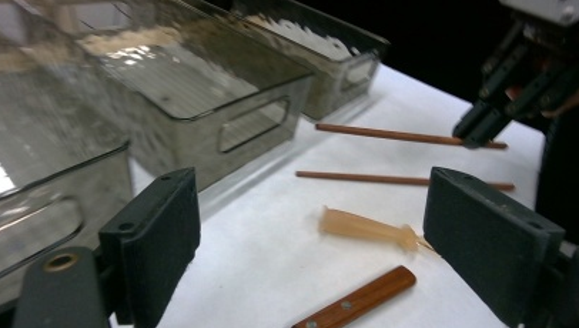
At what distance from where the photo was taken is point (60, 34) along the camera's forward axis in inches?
9.74

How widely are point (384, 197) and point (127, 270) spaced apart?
10.35 inches

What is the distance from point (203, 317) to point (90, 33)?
14.03 inches

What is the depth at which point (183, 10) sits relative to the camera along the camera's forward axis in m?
0.374

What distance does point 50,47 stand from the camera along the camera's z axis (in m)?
0.272

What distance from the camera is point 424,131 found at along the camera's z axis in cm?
40.9

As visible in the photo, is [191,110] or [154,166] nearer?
[154,166]

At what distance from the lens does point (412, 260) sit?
24.4cm

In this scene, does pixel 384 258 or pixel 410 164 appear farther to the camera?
pixel 410 164

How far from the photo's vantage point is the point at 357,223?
241 millimetres

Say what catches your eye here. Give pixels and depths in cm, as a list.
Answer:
- spoon [367,228]: 24.3 cm

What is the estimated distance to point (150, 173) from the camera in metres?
0.251

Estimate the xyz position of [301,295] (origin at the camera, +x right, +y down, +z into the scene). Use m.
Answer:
(0.008, 0.087, 0.203)

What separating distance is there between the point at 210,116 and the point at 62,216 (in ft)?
0.397

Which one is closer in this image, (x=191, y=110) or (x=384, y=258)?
(x=384, y=258)

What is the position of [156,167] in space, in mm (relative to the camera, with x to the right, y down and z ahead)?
(-103, 3, 239)

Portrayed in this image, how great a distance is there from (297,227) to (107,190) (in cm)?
13.5

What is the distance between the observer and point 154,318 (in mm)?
70
